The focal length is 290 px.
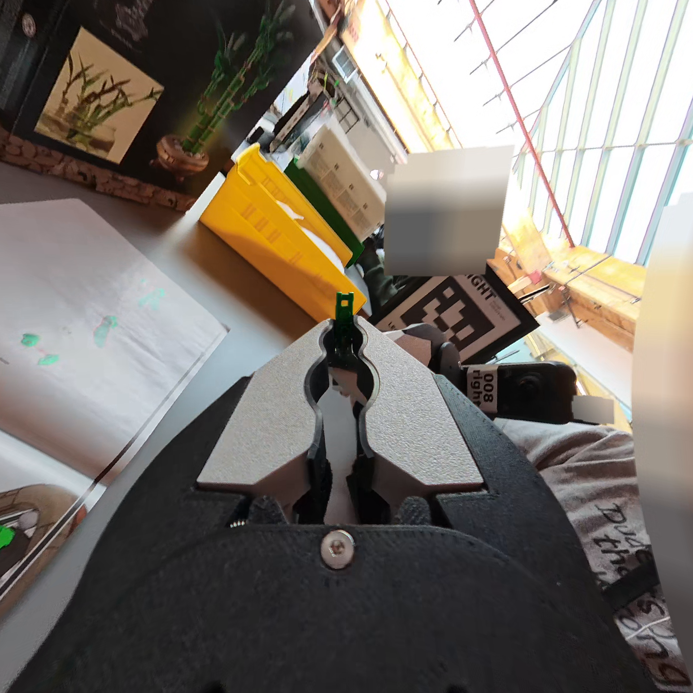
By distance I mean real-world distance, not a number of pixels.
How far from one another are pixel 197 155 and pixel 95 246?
162mm

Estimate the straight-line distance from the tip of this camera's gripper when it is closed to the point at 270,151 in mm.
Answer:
1084

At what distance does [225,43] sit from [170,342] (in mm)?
267

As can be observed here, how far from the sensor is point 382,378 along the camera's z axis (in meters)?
0.094

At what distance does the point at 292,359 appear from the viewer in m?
0.103

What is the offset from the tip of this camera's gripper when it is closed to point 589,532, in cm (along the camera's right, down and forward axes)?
(25.7, 21.1, 15.4)

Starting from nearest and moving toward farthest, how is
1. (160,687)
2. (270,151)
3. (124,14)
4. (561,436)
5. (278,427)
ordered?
1. (160,687)
2. (278,427)
3. (124,14)
4. (561,436)
5. (270,151)

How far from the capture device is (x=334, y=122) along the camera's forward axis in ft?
2.258

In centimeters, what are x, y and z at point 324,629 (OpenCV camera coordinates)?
(-0.3, 4.1, 4.2)

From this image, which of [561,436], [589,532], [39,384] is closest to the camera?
[39,384]

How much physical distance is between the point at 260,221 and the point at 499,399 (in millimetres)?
382

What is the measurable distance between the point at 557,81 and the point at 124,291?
24.505ft

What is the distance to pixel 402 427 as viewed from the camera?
0.253ft

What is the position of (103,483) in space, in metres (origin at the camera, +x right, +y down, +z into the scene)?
(-0.138, 0.078, 0.165)

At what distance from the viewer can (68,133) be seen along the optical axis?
23.7 centimetres

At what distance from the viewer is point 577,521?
318 mm

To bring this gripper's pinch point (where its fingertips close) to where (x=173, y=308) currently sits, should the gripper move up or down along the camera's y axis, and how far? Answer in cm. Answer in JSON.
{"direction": "up", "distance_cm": 2.3}

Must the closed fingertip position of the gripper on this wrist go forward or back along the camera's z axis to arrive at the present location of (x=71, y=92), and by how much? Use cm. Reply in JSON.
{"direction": "forward", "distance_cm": 6.6}

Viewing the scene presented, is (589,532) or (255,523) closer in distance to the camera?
(255,523)

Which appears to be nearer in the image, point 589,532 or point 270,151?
point 589,532

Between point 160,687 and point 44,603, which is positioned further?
point 44,603

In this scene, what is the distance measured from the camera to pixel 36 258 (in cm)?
20.5

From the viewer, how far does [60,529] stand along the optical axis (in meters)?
0.137

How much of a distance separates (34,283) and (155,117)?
0.188 m

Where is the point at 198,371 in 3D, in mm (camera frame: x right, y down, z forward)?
(-134, 23, 263)

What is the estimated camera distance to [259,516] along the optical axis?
58mm

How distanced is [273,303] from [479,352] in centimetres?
46.7
